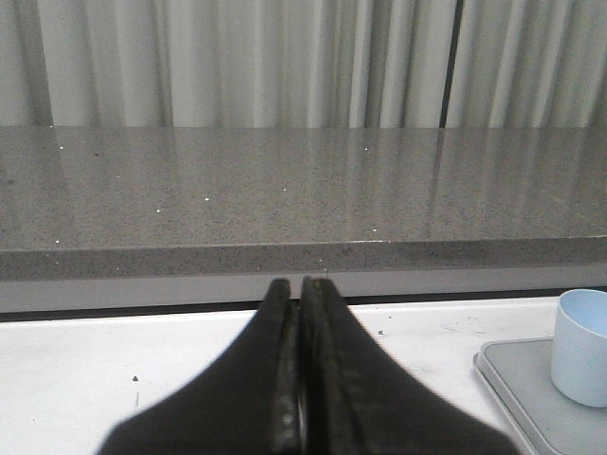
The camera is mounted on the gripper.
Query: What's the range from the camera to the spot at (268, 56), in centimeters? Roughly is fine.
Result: 115cm, roughly.
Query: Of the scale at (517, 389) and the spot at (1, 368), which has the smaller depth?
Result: It's the scale at (517, 389).
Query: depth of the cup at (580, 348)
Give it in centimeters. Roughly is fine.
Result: I'd estimate 39cm.
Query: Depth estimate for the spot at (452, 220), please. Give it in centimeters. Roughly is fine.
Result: It's about 66cm away.
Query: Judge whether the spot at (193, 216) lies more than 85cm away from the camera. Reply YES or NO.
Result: NO
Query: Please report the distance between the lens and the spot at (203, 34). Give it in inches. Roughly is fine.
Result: Approximately 44in.
